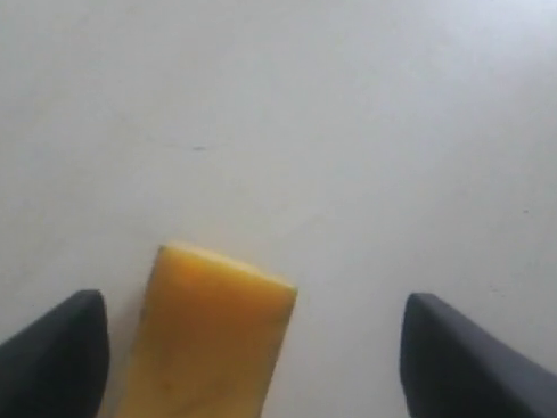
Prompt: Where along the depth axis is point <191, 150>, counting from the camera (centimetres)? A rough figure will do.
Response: 18 cm

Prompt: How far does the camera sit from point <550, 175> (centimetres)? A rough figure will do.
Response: 21 cm

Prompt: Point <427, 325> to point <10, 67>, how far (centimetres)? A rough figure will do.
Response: 15 cm

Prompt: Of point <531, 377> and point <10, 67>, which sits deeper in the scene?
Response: point <10, 67>

